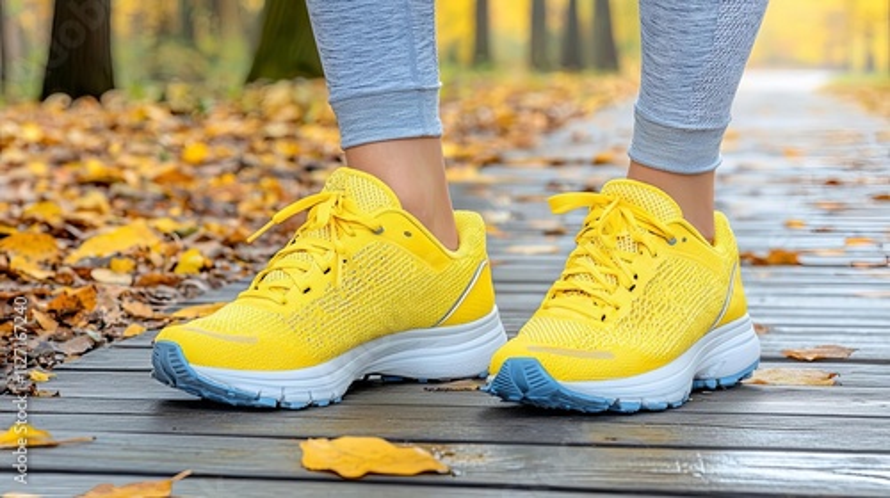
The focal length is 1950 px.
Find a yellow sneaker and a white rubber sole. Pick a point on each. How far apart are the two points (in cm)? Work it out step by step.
Yellow sneaker: at (342, 306), depth: about 141.4 cm
White rubber sole: at (342, 369), depth: about 141.5 cm
Gap across the image: about 4.5 cm
Depth gap = 141.5 - 141.4 = 0.1 cm
Total distance = sqrt(gap across the image^2 + depth gap^2) = sqrt(4.5^2 + 0.1^2) = 4.5 cm
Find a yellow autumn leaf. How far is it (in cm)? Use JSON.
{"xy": [367, 457], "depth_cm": 122.7}
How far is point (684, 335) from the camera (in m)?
1.41
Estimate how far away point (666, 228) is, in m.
1.41
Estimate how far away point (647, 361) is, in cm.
137.6
